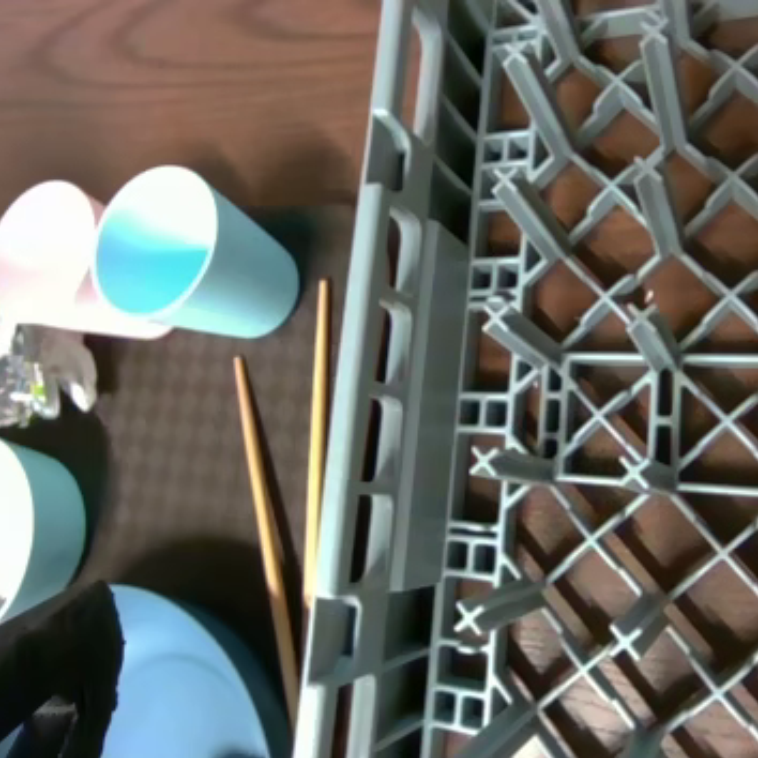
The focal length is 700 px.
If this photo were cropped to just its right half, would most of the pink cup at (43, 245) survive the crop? no
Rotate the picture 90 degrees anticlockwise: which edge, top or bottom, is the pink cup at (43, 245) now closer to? bottom
